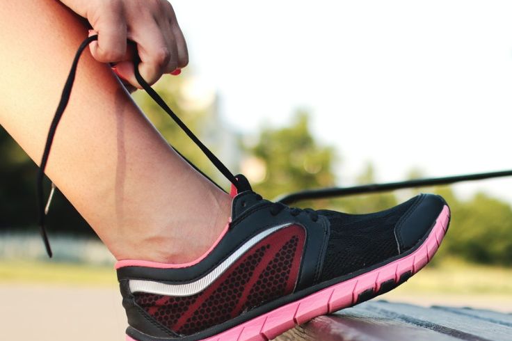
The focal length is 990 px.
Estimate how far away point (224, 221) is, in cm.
80.2
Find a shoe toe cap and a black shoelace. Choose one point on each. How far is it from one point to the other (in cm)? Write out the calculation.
Shoe toe cap: pixel (418, 220), depth ~ 80.7 cm
Black shoelace: pixel (172, 114), depth ~ 84.1 cm
Difference across the image ~ 22.6 cm
Depth difference = 84.1 - 80.7 = 3.4 cm
Total distance = sqrt(difference across the image**2 + depth difference**2) = sqrt(22.6**2 + 3.4**2) = 22.9 cm
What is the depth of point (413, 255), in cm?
79.1
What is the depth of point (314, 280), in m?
0.776
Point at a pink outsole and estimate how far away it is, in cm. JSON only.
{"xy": [273, 320], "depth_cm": 76.3}
